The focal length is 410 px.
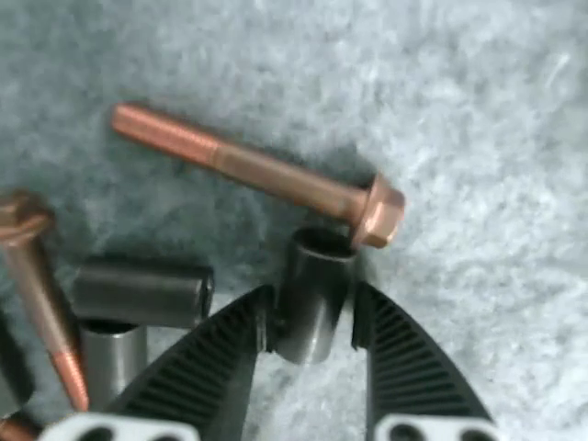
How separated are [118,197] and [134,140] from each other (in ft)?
0.063

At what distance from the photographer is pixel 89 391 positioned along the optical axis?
0.123 meters

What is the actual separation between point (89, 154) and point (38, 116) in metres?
0.016

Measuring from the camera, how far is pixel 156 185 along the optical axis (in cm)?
11.2

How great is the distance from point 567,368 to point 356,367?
0.064m

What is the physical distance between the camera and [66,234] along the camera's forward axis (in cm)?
11.8

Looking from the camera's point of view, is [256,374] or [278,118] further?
[256,374]

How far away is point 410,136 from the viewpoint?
10.5 cm

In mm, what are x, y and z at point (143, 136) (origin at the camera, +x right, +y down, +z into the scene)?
(-40, -21, 102)

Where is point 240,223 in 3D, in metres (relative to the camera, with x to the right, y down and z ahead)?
(-0.018, 0.001, 0.115)

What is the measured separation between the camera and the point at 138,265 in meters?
0.110

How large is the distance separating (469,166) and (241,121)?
2.35 inches

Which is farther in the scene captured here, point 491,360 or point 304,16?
point 491,360

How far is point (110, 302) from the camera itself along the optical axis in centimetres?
10.9

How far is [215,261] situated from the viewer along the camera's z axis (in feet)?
0.390

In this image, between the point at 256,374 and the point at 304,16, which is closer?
the point at 304,16

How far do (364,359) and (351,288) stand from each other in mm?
25

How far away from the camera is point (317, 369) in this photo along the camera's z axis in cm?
12.9

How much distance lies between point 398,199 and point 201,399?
0.208ft

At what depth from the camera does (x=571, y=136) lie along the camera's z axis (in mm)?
104

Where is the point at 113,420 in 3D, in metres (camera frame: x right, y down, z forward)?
(-0.033, 0.034, 0.071)
